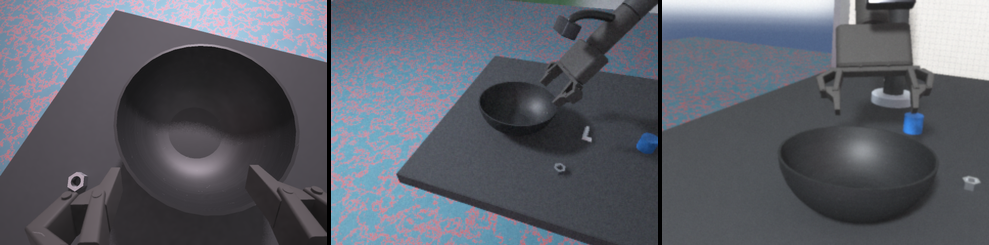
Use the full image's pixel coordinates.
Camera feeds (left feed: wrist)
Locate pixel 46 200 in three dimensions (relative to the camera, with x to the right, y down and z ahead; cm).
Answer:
(-14.4, 9.6, 20.2)

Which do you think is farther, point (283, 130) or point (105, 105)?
point (105, 105)

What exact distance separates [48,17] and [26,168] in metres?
1.550

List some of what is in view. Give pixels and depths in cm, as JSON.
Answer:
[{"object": "nut", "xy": [73, 179], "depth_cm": 20.2}, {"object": "bowl", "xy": [204, 127], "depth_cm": 21.5}]

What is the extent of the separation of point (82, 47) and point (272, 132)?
1303mm

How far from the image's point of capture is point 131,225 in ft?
0.611

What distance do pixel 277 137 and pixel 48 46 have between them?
1481mm

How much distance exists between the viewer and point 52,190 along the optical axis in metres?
0.205

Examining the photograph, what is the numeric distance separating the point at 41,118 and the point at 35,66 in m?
1.180

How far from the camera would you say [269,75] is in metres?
0.169

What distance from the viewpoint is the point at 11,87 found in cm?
106.8

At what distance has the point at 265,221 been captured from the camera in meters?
0.179

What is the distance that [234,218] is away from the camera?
0.182 meters

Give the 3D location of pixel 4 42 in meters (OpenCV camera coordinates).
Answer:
(-1.173, -0.591, 1.211)

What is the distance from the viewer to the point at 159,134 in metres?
0.213

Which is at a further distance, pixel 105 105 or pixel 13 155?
pixel 13 155

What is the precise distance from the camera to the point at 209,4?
1.203 meters
